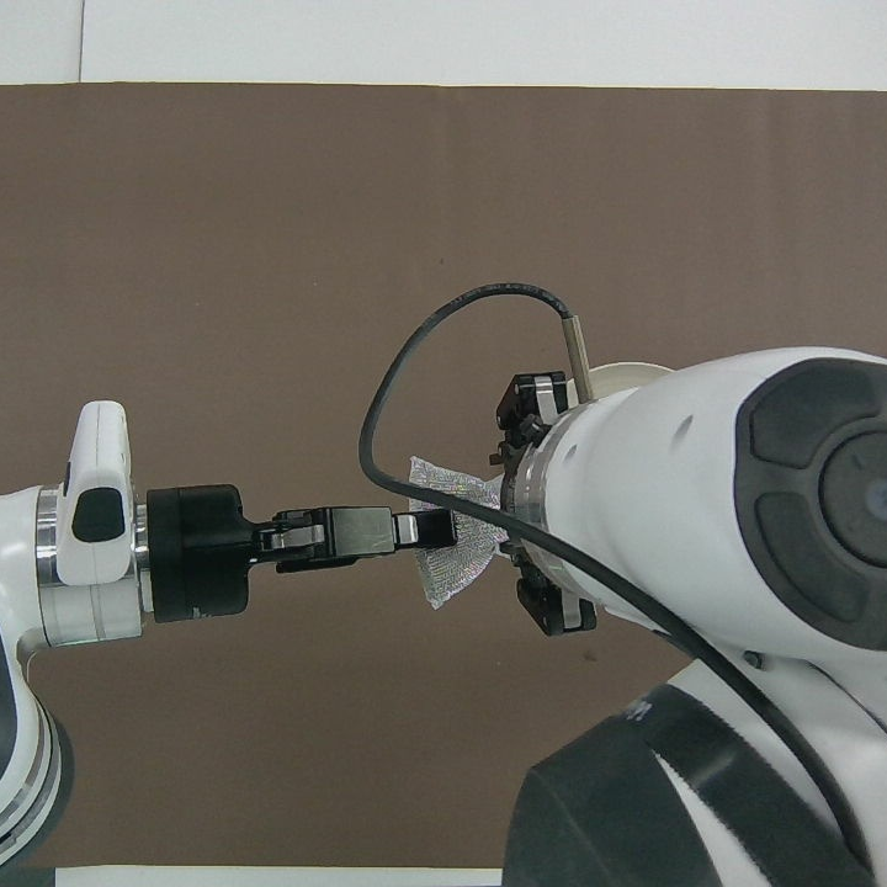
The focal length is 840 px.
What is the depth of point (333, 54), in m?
0.907
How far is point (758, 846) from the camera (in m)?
0.219
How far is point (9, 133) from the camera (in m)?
0.888
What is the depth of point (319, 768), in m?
0.818
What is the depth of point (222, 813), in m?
0.813
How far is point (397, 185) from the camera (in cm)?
88.8
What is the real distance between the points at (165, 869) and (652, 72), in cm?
95.3
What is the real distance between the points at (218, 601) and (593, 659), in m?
0.487
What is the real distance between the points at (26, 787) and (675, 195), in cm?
78.4
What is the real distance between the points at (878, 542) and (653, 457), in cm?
5.8
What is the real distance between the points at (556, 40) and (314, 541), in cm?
70.6
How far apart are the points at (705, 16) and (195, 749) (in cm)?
92.9
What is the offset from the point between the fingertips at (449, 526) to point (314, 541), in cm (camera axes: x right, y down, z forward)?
-7.2, 0.0, -7.9
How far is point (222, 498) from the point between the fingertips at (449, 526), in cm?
14.0
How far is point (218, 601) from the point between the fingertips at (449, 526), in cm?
14.5
